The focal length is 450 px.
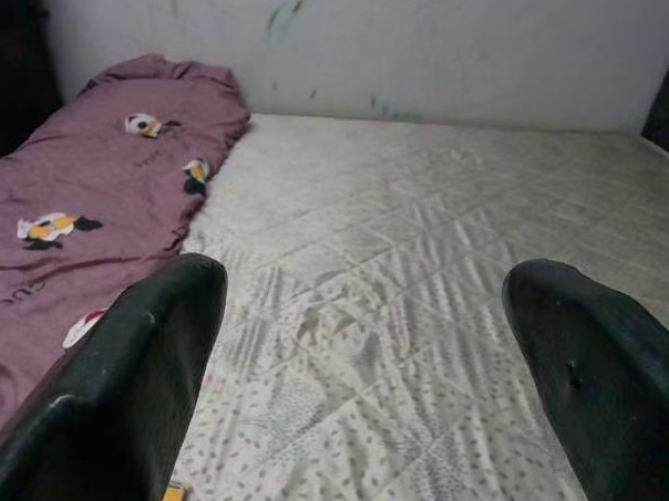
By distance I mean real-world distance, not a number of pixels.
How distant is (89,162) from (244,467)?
77.9cm

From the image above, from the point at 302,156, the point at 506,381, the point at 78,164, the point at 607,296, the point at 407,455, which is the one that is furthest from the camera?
the point at 302,156

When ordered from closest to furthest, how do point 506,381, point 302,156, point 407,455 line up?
point 407,455 < point 506,381 < point 302,156

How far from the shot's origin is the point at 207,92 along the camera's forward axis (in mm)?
1208

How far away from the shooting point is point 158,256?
2.316ft

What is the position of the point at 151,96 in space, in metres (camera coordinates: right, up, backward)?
(-0.480, 0.402, -1.177)

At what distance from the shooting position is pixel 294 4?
4.009 ft

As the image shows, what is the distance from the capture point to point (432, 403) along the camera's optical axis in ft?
1.686

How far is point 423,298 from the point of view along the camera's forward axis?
0.674 m

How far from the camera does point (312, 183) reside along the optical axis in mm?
979

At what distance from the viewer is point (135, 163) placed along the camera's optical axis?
96.1cm

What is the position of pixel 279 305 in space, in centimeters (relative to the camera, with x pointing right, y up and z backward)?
(-7.9, -8.0, -64.4)

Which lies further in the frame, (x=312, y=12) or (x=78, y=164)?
(x=312, y=12)

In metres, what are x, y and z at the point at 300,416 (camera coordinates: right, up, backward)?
(-0.037, -0.183, -0.494)

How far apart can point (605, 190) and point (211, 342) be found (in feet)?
3.768

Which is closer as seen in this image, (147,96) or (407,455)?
(407,455)

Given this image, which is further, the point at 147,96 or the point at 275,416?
the point at 147,96

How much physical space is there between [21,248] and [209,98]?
0.652 m

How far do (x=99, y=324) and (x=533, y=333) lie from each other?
79 millimetres

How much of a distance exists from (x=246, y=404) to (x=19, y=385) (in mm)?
241

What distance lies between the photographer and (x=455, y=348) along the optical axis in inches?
23.16

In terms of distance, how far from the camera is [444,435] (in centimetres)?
48.0

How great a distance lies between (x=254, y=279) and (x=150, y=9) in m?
0.961
